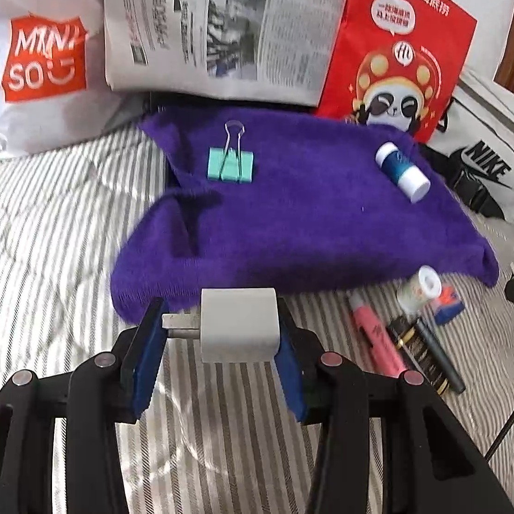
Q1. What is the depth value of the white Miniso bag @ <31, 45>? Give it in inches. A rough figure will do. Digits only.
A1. 7

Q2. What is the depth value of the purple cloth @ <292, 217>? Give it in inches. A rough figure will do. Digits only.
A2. 9

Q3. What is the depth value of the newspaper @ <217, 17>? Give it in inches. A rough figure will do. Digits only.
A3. 9

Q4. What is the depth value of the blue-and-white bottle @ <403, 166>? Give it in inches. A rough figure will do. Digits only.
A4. 11

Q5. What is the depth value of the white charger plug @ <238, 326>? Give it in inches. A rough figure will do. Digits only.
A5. 4

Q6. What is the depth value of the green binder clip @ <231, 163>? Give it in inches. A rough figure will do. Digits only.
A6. 10

